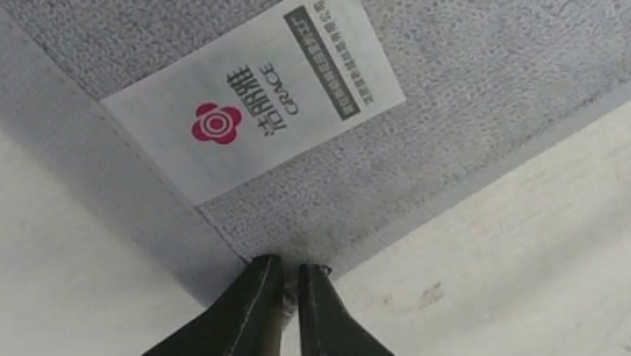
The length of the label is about 5.0 centimetres.
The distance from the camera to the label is 12.4 centimetres.
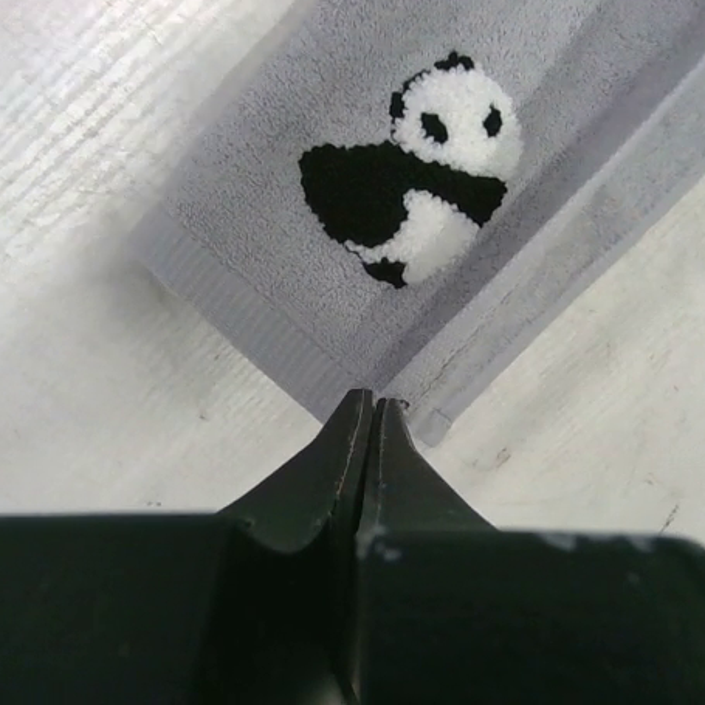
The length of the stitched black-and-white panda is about 7.0 centimetres.
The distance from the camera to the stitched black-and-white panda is 19.2 centimetres.
